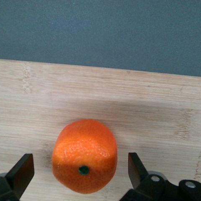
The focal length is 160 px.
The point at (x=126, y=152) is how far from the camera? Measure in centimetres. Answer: Approx. 19.6 centimetres
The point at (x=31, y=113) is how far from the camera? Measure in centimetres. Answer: Approx. 18.5 centimetres
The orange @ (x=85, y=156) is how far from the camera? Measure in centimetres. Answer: Approx. 13.9 centimetres
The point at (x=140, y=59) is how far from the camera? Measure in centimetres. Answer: Approx. 18.5 centimetres
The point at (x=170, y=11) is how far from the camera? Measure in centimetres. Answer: Approx. 17.5 centimetres
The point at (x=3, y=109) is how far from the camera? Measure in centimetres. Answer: Approx. 18.4 centimetres
